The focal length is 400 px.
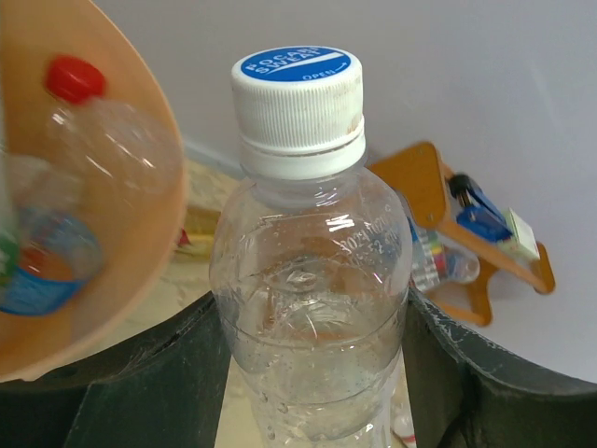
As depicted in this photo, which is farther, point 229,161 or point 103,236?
point 229,161

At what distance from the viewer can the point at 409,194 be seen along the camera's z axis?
454mm

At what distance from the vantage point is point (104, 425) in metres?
0.064

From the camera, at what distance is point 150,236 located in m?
0.250

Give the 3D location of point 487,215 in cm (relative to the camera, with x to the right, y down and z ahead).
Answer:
(23.5, -1.1, 47.8)

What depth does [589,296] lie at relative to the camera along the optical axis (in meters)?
0.718

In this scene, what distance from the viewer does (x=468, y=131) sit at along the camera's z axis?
0.560m

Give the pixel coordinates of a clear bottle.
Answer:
(306, 233)

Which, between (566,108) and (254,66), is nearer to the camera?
(254,66)

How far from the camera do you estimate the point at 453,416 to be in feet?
0.261

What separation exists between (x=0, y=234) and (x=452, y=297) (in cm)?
74.7

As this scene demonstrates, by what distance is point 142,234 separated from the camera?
0.827 feet

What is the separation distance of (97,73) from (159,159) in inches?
2.63

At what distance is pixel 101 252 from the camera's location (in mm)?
255

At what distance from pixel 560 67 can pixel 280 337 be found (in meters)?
0.514

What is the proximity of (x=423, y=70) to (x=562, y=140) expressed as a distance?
0.292m

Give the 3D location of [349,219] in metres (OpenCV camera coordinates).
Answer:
(0.014, -0.001, 0.107)

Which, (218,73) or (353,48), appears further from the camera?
(218,73)
